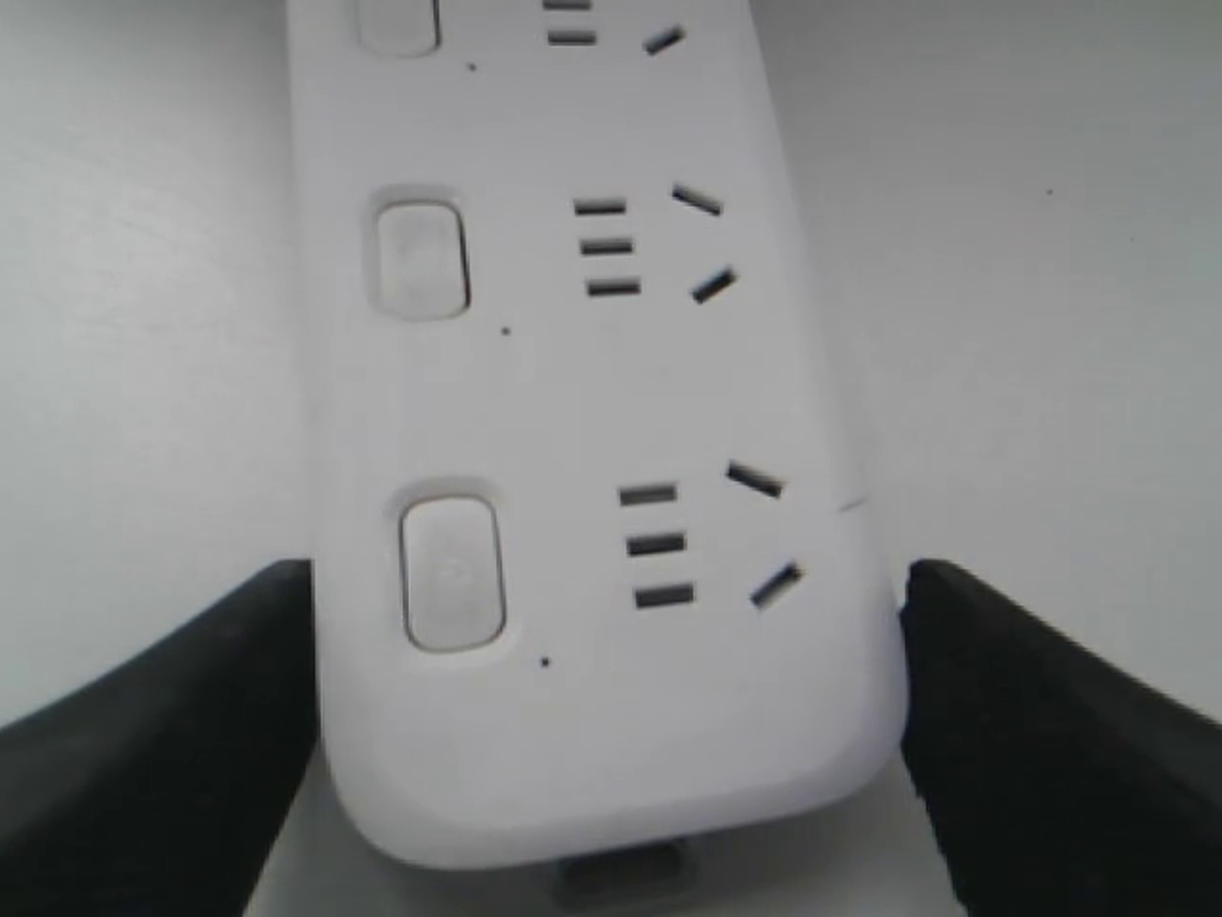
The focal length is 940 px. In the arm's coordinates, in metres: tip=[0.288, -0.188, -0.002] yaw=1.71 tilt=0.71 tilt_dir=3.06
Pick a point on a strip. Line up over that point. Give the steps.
Strip: at (594, 383)
Where the gripper would land: (620, 666)
Offset right in the image ≈ -0.005 m
Offset up in the image ≈ 0.033 m
Image right, in the arm's axes = (cos(yaw), sin(yaw)) = (cos(1.71), sin(1.71)) = (-0.139, 0.990)
Image up, in the arm's axes = (-sin(yaw), cos(yaw)) = (-0.990, -0.139)
Move = offset right × image right + offset up × image up = -0.005 × (-0.139, 0.990) + 0.033 × (-0.990, -0.139) = (-0.032, -0.010) m
Goal = tip + move = (0.288, -0.188) + (-0.032, -0.010) = (0.256, -0.198) m
Length of the move = √((-0.032)² + (-0.010)²) = 0.034 m
Lined up already (within 0.02 m)? 0.034 ≥ 0.02, so no
